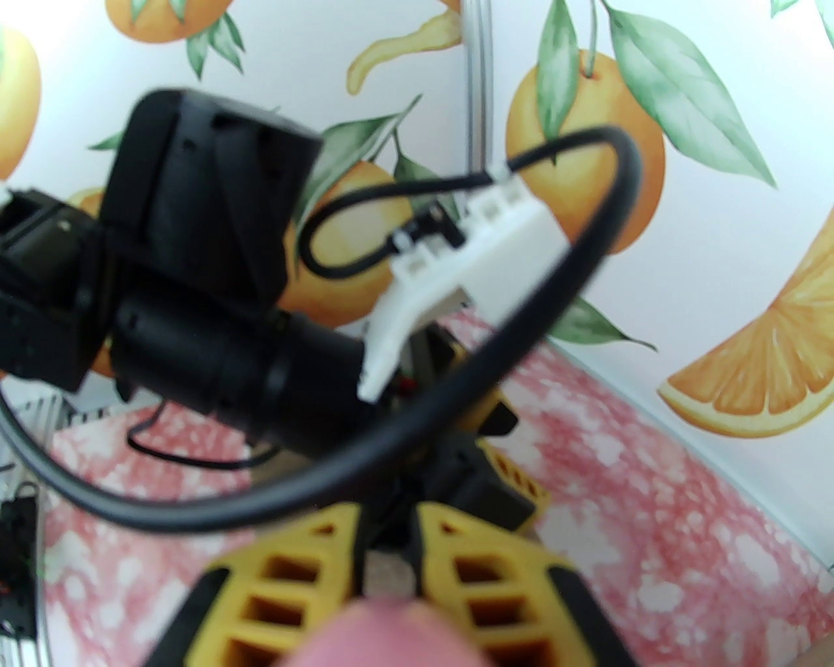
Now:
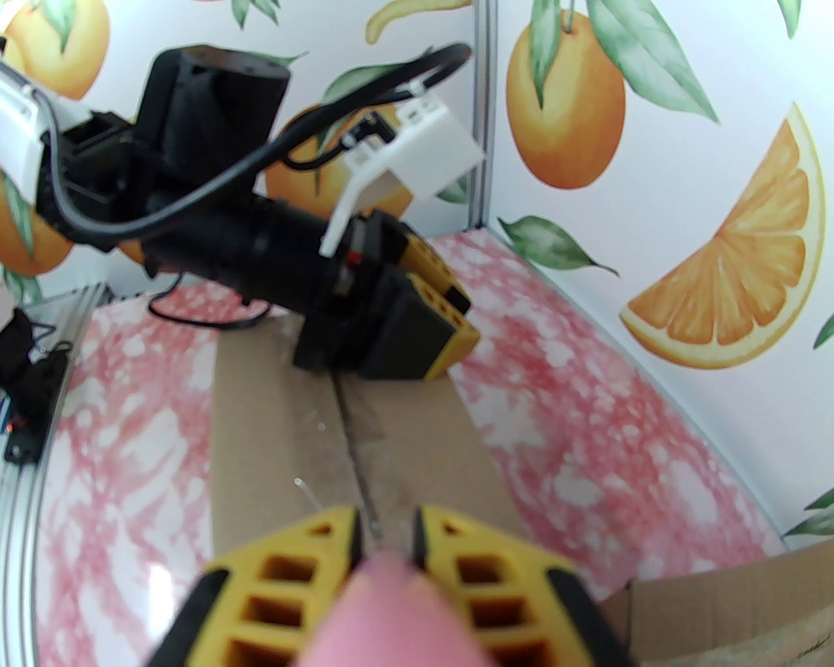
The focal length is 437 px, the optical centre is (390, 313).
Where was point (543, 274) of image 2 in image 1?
[564, 350]
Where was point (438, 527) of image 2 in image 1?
on the gripper
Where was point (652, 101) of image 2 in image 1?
[698, 160]
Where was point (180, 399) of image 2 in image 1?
[187, 567]
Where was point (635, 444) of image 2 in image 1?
[702, 531]
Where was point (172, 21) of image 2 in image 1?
[115, 71]
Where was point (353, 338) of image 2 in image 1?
hidden
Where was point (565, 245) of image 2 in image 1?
[589, 319]
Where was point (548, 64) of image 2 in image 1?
[563, 114]
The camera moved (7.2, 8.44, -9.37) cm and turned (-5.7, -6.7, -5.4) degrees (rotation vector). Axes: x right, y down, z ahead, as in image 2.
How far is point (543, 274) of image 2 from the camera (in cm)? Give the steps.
Same point in image 1: (564, 350)
Lens distortion: too large to triangulate
Depth by eye ~ 67.1 cm
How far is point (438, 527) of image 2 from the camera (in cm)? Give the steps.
Same point in image 1: it moves with the camera, so can't triangulate
Depth by eye ~ 7.7 cm
